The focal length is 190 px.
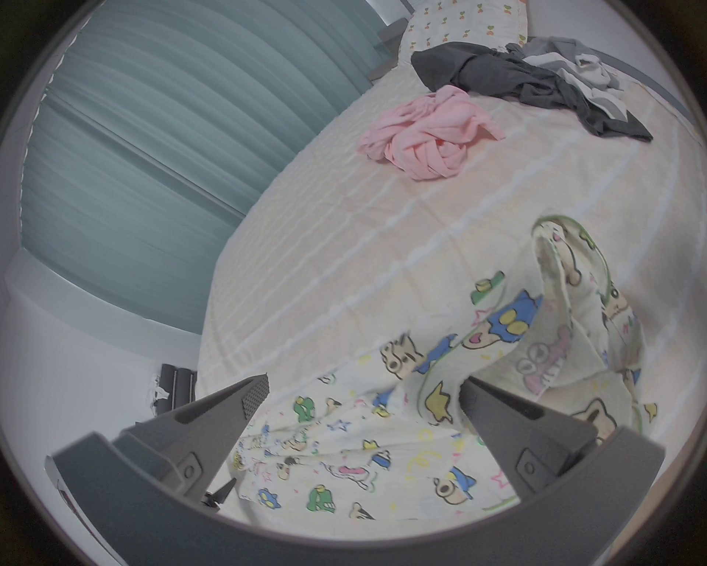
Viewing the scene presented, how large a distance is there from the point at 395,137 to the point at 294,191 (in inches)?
18.88

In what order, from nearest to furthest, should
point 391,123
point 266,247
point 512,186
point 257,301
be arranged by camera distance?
point 512,186
point 391,123
point 257,301
point 266,247

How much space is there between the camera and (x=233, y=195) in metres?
1.139

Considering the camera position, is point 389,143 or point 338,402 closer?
point 338,402

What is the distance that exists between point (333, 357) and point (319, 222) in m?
0.296

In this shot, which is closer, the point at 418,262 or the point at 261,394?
the point at 261,394

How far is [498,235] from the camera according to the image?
17.0cm

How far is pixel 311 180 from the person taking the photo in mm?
573

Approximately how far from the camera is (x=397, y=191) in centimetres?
29.1

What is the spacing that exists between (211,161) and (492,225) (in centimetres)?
150.2

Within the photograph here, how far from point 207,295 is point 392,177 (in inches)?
79.55

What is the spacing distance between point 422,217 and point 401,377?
0.650ft

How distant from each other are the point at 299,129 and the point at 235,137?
0.416 metres

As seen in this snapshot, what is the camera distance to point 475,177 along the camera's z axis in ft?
0.685

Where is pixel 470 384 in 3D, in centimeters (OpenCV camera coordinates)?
(5.3, 4.6, 7.2)

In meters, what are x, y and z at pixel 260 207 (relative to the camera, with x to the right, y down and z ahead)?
(-0.485, -0.399, 0.903)

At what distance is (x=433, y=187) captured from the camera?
0.247 meters

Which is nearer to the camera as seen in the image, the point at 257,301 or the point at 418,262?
the point at 418,262

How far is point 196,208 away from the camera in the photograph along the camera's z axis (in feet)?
3.521

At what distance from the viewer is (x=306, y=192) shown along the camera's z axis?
55.1 centimetres

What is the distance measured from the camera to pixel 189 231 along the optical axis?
1.154 metres

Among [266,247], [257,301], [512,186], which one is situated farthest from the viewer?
[266,247]

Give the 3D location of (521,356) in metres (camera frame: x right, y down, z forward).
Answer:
(0.143, 0.062, 0.122)
